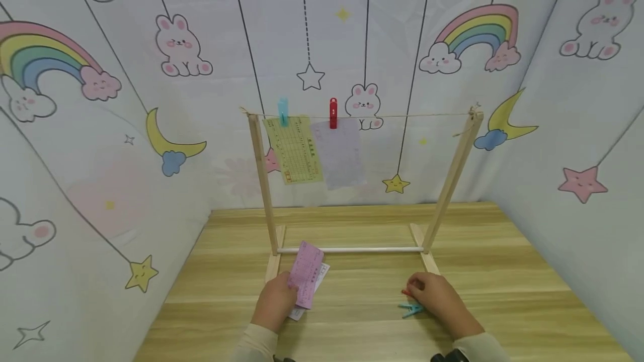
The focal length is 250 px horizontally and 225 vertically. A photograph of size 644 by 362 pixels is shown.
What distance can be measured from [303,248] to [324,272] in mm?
96

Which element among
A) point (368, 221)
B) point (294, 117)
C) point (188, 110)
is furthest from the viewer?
point (368, 221)

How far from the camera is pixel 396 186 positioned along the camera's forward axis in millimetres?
821

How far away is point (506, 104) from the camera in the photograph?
65.8 centimetres

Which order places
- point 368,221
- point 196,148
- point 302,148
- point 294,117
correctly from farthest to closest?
point 368,221 > point 196,148 > point 302,148 > point 294,117

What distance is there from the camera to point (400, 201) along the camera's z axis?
86.2cm

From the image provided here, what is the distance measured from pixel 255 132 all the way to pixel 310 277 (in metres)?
0.42

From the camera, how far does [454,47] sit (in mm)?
558

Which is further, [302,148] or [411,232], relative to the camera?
[411,232]

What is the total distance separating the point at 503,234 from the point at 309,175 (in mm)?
665

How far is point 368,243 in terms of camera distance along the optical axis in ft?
2.38

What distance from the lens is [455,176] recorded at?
1.618 feet

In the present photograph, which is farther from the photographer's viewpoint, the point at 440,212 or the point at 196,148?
the point at 196,148

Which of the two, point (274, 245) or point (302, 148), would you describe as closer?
point (302, 148)

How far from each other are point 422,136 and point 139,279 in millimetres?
809

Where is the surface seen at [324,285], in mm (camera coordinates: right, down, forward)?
(-4, 297, 629)

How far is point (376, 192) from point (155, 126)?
67.9cm

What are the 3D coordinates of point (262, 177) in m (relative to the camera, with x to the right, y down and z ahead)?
(-0.132, -0.008, 0.508)

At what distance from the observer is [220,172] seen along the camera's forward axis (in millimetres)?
804

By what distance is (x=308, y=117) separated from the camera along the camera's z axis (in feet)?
1.42

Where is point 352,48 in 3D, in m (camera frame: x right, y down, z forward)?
(0.061, -0.340, 0.571)

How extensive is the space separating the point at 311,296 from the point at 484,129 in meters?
0.69

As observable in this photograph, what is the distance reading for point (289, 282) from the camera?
1.912ft
